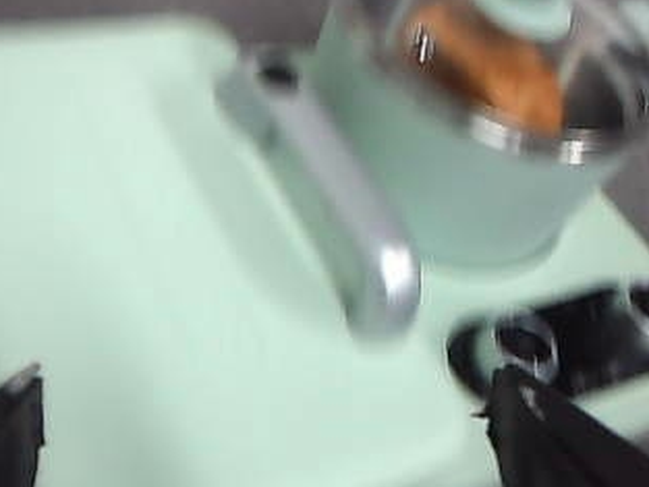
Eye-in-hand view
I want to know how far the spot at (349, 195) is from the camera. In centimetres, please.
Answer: From the lens, the spot at (349, 195) is about 36.1 cm away.
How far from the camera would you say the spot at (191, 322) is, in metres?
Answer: The spot at (191, 322) lies at roughly 0.346 m from the camera.
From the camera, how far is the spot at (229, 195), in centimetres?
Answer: Relative to the camera, the spot at (229, 195) sits at a depth of 39.3 cm.
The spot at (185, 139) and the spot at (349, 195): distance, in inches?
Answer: The segment joining the spot at (185, 139) and the spot at (349, 195) has a length of 3.5 in.
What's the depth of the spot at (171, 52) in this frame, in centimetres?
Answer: The estimated depth of the spot at (171, 52) from the camera is 44.4 cm.
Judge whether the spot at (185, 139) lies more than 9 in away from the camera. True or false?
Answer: true
